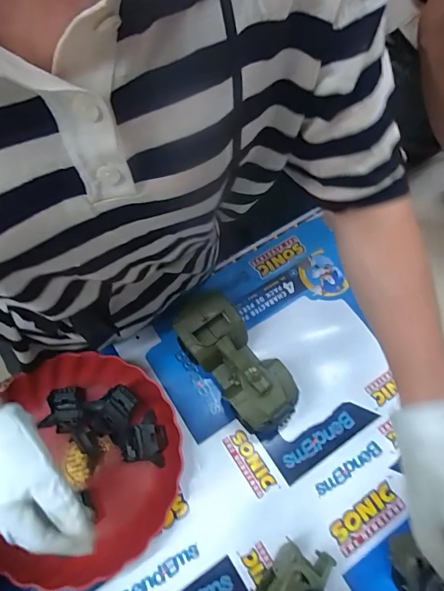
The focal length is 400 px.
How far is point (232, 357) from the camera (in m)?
0.48
